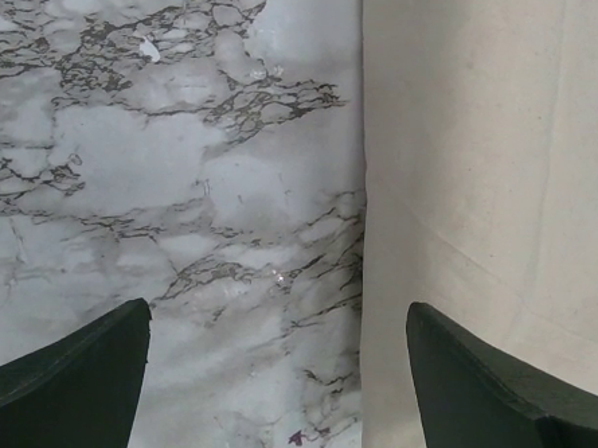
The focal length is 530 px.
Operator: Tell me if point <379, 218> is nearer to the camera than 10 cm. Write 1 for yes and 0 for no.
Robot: 0
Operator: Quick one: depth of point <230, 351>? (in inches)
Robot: 9.4 in.
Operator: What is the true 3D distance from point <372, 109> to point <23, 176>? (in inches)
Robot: 5.7 in.
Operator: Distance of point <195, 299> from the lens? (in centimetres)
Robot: 22.8 cm.
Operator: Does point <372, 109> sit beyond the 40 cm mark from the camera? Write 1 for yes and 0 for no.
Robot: 0
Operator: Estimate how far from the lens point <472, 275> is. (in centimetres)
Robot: 20.6 cm.
